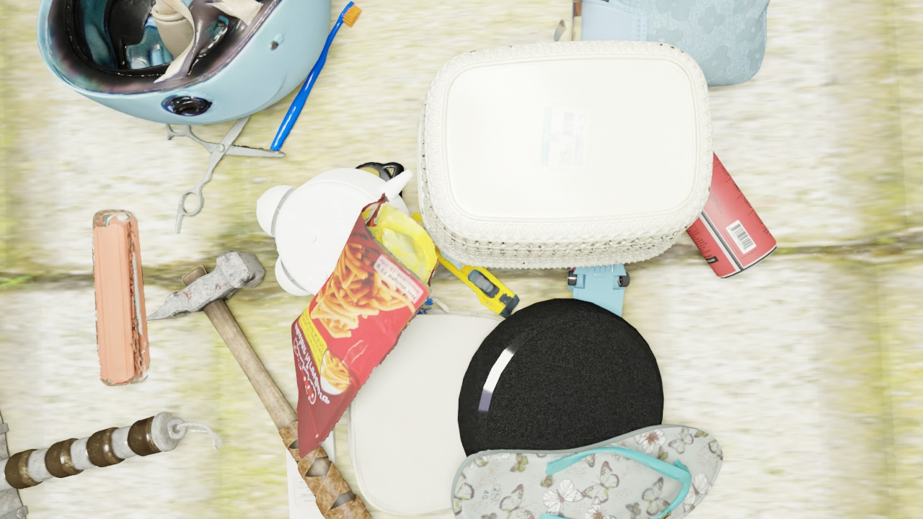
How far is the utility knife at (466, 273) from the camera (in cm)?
67.7
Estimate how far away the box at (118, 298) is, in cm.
68.5
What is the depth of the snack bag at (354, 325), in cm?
57.3
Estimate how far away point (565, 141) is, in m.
0.463
